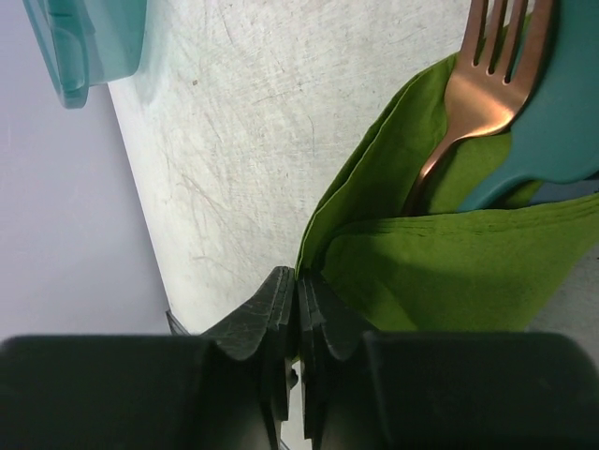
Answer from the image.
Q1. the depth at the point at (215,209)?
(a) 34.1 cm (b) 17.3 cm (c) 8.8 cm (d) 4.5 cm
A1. a

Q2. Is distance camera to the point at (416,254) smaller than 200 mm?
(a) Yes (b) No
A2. a

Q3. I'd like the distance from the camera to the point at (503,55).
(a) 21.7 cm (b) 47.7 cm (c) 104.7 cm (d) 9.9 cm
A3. d

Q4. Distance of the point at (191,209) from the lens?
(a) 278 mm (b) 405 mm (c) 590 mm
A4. b

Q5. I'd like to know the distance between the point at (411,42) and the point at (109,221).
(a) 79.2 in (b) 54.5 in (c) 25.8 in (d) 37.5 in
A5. c

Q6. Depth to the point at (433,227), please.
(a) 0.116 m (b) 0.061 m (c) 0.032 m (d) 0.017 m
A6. a

